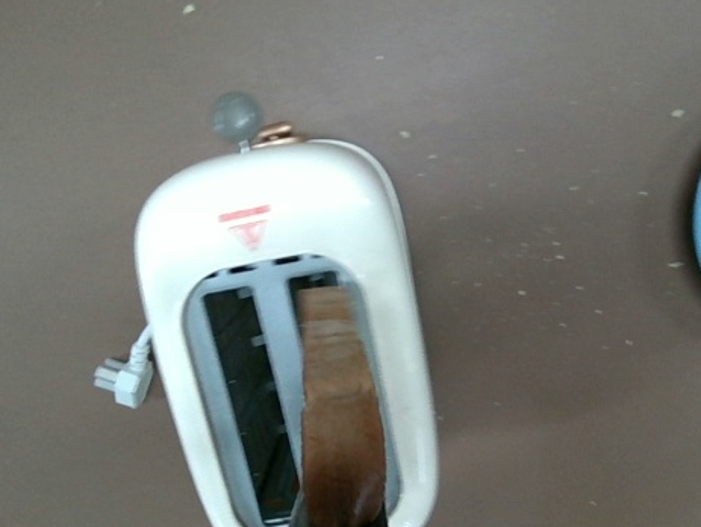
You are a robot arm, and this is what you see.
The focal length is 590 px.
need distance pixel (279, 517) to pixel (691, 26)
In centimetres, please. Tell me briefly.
Approximately 41.5 centimeters.
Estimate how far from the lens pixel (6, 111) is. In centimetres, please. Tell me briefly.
Estimated at 42.6 centimeters.
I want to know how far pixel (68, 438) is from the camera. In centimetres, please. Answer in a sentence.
I'd estimate 47.2 centimeters.
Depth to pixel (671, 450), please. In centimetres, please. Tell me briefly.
45.7 centimeters from the camera.
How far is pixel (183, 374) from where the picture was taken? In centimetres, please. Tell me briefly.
Somewhere near 28.3 centimeters.
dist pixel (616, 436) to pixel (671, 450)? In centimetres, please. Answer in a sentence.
The distance is about 4.8 centimeters.
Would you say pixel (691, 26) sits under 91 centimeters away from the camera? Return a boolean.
True
